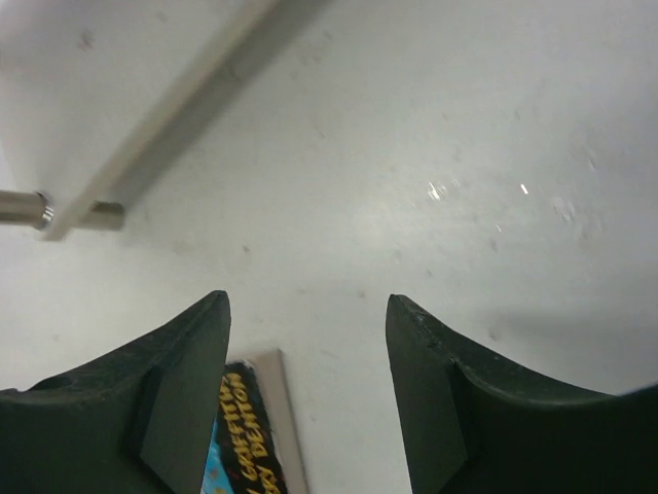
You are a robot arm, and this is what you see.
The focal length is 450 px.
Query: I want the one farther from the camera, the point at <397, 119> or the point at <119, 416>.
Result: point at <397, 119>
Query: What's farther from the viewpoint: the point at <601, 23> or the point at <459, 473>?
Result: point at <601, 23>
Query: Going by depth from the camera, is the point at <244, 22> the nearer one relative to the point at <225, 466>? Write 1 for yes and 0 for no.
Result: 1
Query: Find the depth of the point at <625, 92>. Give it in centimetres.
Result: 20.7
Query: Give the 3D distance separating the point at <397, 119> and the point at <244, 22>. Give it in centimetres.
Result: 10.3
